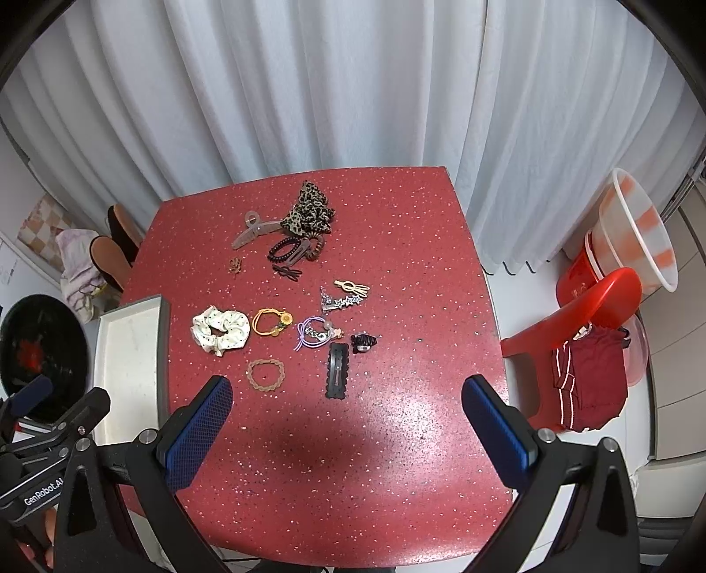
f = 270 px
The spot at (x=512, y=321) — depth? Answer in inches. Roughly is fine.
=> It's about 40 inches away.
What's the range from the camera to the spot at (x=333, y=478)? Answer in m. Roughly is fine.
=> It's about 0.32 metres away.
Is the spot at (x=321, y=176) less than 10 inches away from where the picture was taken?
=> no
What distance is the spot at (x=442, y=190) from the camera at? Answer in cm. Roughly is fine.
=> Approximately 54 centimetres.
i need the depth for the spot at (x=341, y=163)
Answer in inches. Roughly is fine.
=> The camera is 24 inches from the spot at (x=341, y=163).
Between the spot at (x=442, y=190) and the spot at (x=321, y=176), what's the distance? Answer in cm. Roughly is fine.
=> Estimated: 28 centimetres.
